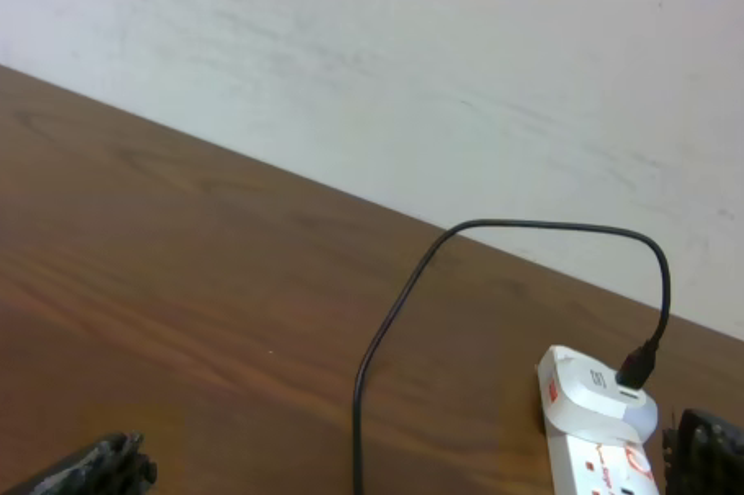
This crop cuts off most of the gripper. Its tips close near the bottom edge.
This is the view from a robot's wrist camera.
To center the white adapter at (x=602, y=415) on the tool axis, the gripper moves 134 mm to the right and 148 mm down.
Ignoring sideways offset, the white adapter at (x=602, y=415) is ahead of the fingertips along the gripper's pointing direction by 198 mm.
